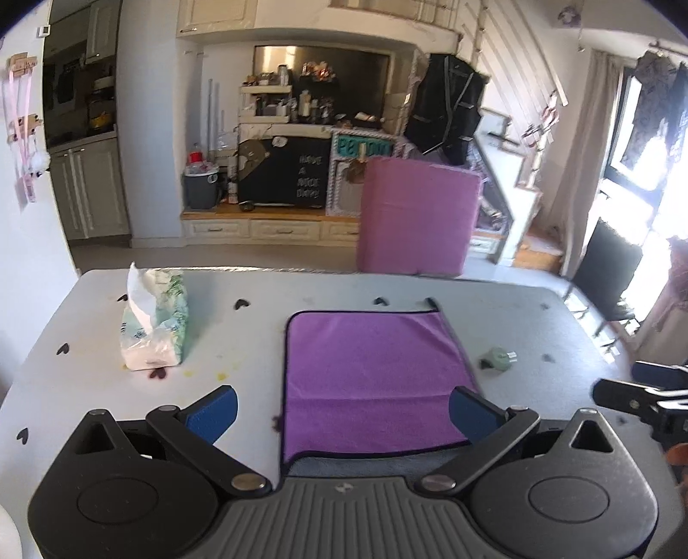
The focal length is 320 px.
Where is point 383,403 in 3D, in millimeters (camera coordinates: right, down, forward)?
(56, 123, 427)

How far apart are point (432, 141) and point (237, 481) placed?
81.69 inches

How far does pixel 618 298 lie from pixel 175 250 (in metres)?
2.831

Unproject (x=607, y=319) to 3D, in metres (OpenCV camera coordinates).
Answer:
(1.476, 0.033, 1.339)

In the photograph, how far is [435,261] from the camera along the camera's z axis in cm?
206.6

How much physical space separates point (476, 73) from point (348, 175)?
42.68 inches

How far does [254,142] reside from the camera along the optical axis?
70.55 inches

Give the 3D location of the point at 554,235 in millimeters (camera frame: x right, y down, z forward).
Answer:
(2085, -769, 2603)

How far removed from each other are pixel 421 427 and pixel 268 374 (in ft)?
0.743

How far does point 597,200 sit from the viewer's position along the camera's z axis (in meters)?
2.067

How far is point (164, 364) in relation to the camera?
0.418m

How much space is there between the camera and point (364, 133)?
1758mm

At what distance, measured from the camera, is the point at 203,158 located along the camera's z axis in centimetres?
194.3

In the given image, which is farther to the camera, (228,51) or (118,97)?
(228,51)

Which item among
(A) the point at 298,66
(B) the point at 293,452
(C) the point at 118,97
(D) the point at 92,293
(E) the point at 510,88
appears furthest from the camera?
(A) the point at 298,66

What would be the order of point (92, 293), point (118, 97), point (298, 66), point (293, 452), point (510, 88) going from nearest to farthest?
point (293, 452) → point (92, 293) → point (118, 97) → point (510, 88) → point (298, 66)

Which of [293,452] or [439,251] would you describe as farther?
[439,251]

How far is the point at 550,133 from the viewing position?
1708 millimetres

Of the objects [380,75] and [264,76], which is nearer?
[264,76]

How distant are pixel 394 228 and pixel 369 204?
0.704 ft

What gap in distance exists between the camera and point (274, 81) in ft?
5.196

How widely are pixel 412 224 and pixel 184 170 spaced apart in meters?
1.582

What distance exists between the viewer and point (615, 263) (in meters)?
1.251
